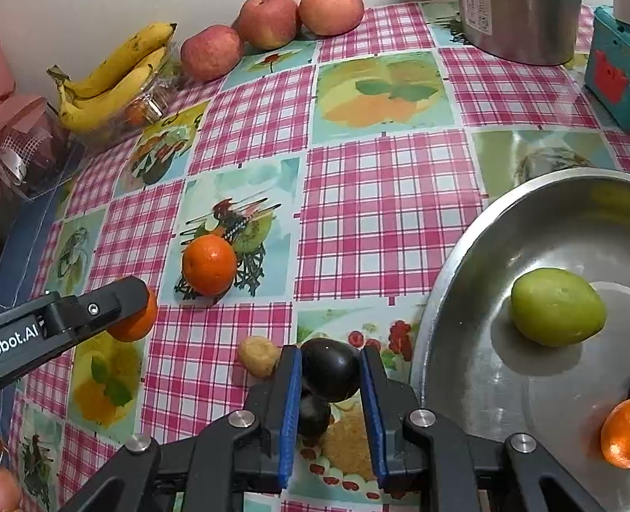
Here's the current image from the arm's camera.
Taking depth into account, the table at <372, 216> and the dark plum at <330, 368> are 119 mm apart.
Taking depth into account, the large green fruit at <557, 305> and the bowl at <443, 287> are 57 mm apart.
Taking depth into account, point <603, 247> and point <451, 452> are 178 mm apart.
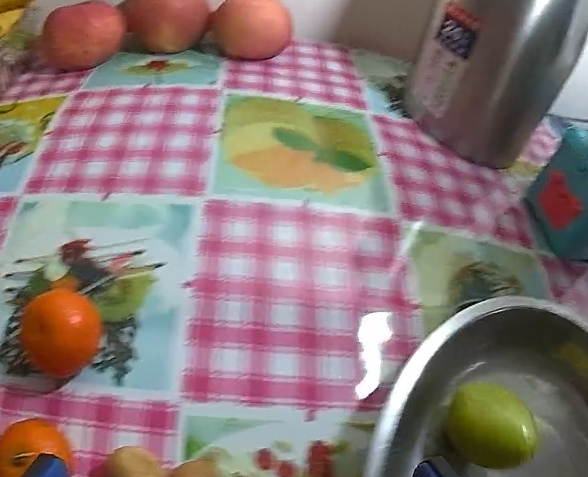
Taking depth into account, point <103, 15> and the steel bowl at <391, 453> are 390 mm apart.
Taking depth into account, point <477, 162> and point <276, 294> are 226 mm apart.
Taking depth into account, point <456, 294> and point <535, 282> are 80 mm apart.
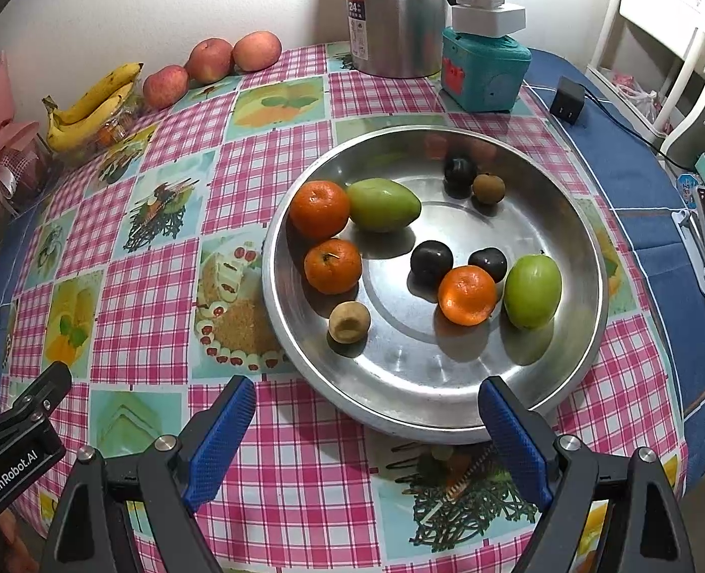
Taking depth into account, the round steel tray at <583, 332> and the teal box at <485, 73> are 250 mm apart.
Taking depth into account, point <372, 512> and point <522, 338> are 144 mm apart.
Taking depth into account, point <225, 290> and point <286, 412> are 102 mm apart.
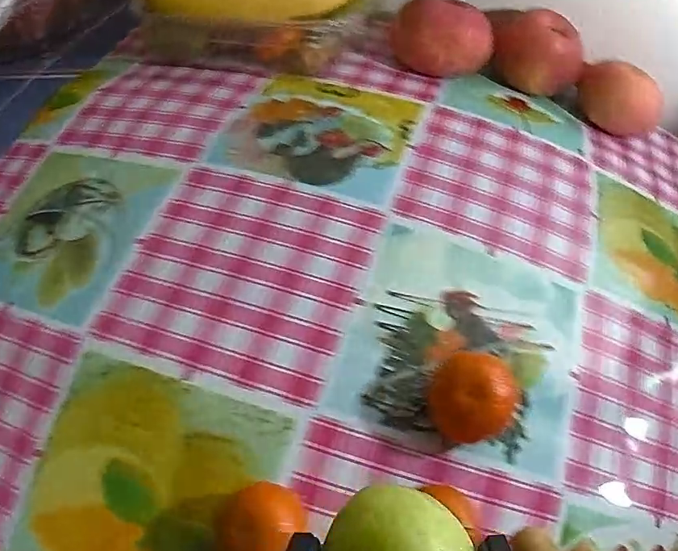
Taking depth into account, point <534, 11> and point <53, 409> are 430 mm apart.
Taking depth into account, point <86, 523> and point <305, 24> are 333 mm apart.
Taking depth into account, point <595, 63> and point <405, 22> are 180 mm apart.
